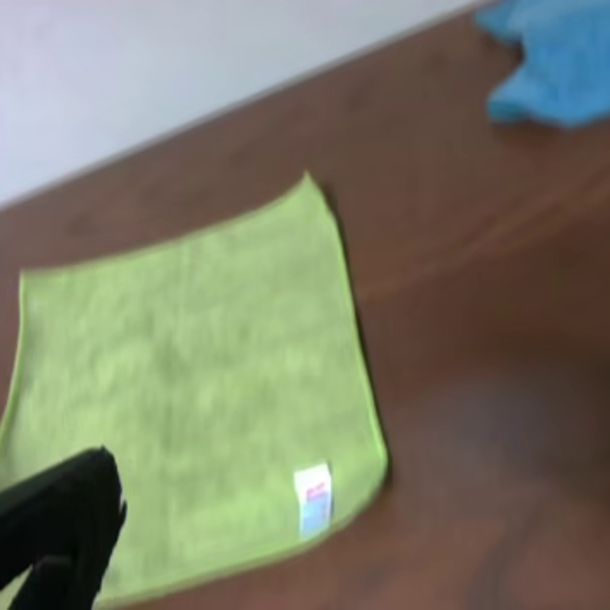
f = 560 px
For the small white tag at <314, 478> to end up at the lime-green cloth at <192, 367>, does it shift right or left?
left
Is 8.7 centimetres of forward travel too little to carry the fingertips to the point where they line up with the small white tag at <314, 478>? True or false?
true
